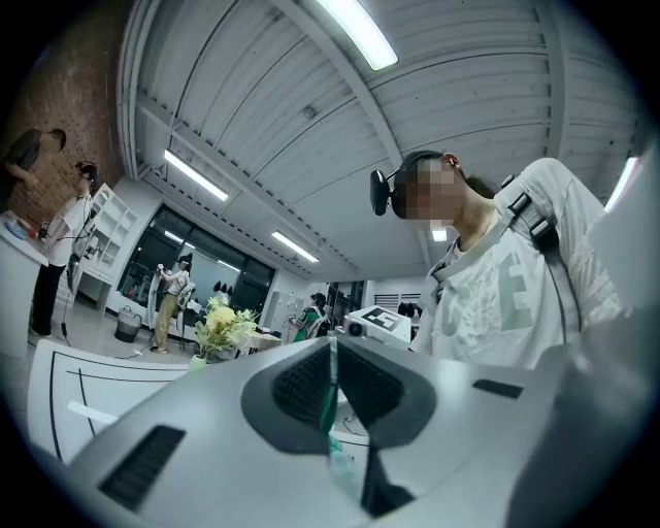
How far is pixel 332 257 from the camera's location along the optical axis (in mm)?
3587

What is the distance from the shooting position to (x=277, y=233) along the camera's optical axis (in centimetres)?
269.6

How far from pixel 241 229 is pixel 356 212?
2905 millimetres

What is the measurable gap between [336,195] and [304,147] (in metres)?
0.81

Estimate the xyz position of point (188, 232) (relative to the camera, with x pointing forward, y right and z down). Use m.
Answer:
(2.917, -3.405, -0.727)

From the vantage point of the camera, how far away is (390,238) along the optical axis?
112.81 inches

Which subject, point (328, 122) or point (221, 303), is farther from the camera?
point (328, 122)

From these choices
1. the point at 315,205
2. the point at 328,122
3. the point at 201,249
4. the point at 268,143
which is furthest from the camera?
the point at 201,249

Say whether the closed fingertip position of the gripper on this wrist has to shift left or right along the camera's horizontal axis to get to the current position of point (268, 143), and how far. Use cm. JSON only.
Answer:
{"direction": "left", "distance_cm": 77.2}

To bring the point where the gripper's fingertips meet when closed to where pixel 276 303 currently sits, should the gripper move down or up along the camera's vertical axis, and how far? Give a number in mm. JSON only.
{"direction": "down", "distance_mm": 1072}

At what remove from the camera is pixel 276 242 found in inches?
153.50

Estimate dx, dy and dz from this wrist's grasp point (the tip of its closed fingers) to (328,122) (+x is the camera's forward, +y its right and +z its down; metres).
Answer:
(1.164, -0.034, -1.496)

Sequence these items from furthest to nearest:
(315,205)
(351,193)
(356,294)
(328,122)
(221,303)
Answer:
(356,294) > (315,205) > (351,193) > (328,122) > (221,303)

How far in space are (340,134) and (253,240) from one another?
348.5cm

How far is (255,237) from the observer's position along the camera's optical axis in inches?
152.18

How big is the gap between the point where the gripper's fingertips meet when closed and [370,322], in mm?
109

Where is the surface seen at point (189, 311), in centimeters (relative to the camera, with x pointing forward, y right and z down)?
(256.5, -302.3, 104.8)

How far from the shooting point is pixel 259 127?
4.492ft

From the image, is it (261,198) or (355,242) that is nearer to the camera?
(261,198)

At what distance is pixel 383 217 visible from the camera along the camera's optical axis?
7.889ft

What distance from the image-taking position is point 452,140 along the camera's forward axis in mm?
1100

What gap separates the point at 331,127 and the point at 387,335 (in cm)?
189.3

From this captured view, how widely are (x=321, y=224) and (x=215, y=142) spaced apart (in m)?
2.17

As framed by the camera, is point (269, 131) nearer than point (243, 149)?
Yes

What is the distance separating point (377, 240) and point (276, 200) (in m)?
2.03

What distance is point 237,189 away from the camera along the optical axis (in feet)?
7.68

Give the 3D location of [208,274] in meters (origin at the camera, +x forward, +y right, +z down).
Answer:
(3.272, -3.015, 0.294)
